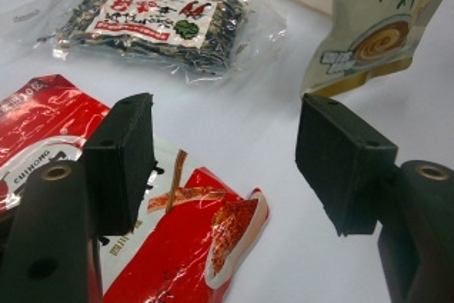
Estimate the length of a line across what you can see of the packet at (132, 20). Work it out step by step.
Actual size ≈ 26.8 cm
Endpoints: (29, 2), (277, 45)
Size in pixels = sqrt((277 - 29)^2 + (45 - 2)^2) = 252 px
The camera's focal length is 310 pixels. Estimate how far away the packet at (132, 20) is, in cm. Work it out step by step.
Depth = focal length * actual size / size in pixels = 310 * 26.8 / 252 = 33.0 cm
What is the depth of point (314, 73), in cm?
25.4
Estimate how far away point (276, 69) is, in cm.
31.5
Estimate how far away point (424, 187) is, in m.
0.067
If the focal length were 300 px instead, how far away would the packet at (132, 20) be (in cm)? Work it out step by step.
Depth = focal length * actual size / size in pixels = 300 * 26.8 / 252 = 31.9 cm
